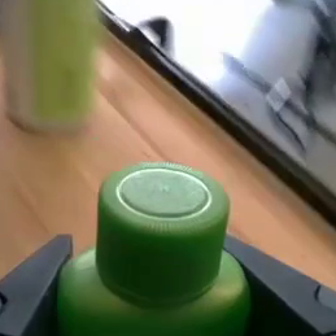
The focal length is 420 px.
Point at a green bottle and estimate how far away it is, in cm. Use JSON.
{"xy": [157, 261], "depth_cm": 6.4}
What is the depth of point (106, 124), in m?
0.485
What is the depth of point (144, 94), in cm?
53.1
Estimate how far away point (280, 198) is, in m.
0.431
